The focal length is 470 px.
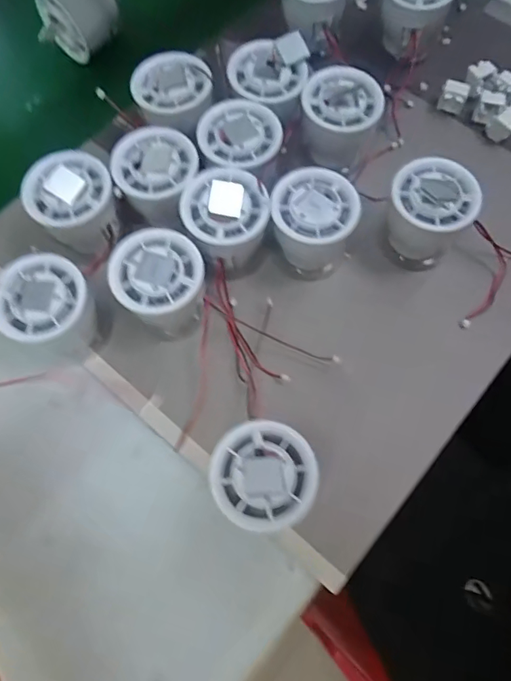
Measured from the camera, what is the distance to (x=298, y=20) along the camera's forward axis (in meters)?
0.400

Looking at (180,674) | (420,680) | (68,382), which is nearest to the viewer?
(180,674)

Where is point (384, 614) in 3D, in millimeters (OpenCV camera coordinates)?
(126, 267, 444)

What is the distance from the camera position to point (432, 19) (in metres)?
0.374

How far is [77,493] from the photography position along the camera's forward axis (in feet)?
0.996

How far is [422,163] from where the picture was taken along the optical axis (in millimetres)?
318

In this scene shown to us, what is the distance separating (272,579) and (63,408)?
178 millimetres

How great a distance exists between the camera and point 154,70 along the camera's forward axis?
0.353 m

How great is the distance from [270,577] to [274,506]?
0.221ft

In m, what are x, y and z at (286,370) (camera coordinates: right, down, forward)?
(0.022, 0.022, 0.327)

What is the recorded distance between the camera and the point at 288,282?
1.136 feet

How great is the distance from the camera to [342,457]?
0.299 m

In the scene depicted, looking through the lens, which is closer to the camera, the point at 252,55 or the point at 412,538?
the point at 252,55

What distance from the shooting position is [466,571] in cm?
43.9

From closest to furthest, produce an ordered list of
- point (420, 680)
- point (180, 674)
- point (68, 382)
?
point (180, 674) < point (68, 382) < point (420, 680)

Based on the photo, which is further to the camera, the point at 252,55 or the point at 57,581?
the point at 252,55

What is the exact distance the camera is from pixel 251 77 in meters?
0.347

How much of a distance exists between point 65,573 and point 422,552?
0.338 m

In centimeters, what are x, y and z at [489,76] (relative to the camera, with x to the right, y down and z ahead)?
(19.1, -21.5, 38.7)

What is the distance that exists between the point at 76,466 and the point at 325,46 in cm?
39.4

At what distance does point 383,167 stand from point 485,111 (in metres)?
0.090

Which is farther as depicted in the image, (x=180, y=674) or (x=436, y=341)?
(x=436, y=341)

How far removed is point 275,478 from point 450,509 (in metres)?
0.301
